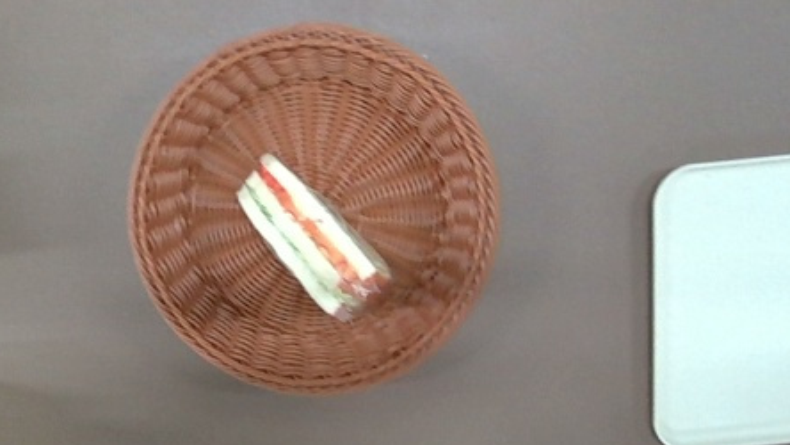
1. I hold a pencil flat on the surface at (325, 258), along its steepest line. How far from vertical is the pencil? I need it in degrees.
50 deg
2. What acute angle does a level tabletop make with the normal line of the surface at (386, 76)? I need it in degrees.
26 deg
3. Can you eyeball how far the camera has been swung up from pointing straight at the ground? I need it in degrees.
9 deg
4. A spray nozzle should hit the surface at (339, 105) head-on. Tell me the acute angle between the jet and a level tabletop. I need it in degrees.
88 deg
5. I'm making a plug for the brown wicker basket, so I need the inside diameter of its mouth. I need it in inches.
10.8 inches
